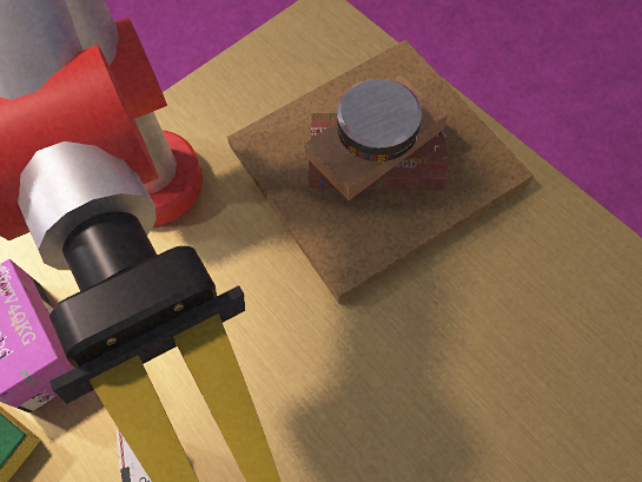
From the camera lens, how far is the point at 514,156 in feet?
2.35

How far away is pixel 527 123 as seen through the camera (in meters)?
1.63

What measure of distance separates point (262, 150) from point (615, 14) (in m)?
1.45

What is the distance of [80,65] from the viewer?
34.2 cm

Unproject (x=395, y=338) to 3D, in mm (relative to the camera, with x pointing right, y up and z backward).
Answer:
(75, -99, -658)

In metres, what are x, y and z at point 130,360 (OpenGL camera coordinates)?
(-0.092, -0.057, -0.310)

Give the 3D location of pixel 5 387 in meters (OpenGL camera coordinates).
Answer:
(-0.284, -0.131, -0.573)

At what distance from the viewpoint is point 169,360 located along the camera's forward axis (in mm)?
656

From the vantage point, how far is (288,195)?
0.71m

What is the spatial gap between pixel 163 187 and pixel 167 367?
0.633ft

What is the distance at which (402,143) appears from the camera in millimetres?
632

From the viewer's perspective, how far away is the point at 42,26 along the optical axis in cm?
33.6

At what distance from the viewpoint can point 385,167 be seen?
67.2 cm

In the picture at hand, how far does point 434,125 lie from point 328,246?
0.557 ft

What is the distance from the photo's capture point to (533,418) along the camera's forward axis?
62.2 centimetres
